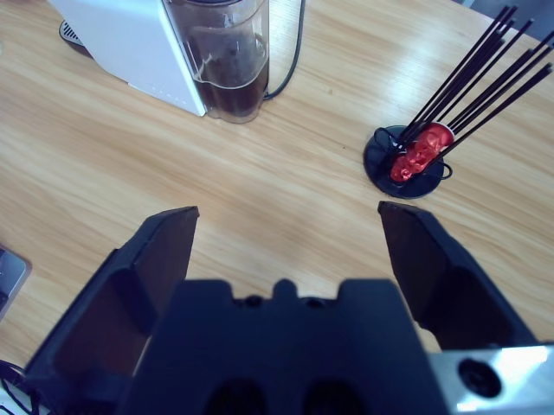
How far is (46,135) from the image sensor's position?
0.349 metres

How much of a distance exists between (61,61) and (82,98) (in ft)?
0.275

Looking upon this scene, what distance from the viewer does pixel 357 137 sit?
37.2 centimetres

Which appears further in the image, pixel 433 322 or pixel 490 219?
pixel 490 219

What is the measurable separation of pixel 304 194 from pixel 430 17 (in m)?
0.401

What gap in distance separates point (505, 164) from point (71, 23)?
60.7 centimetres

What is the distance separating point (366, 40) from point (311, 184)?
0.272 meters

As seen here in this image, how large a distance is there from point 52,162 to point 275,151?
0.301m

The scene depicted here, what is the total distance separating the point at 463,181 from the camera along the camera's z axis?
36.5cm

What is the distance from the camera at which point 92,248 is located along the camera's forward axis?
0.316 meters

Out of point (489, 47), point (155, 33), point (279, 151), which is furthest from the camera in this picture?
point (279, 151)

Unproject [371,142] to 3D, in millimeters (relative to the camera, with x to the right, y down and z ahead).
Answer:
(123, -110, 362)

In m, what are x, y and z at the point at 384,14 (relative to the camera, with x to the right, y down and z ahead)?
(0.171, -0.353, 0.433)

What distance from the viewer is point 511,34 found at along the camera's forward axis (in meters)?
0.443

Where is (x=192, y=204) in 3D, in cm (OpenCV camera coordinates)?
(-12.0, -2.1, 33.6)

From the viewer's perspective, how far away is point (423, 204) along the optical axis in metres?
0.353

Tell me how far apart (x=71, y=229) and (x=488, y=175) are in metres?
0.570

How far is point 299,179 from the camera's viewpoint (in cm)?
35.2

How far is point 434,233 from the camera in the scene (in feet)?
0.275

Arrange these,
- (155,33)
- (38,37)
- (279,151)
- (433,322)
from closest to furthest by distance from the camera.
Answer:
(433,322)
(155,33)
(279,151)
(38,37)

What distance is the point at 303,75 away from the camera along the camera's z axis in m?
0.394

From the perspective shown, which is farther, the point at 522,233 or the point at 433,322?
the point at 522,233

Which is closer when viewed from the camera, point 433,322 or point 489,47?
point 433,322
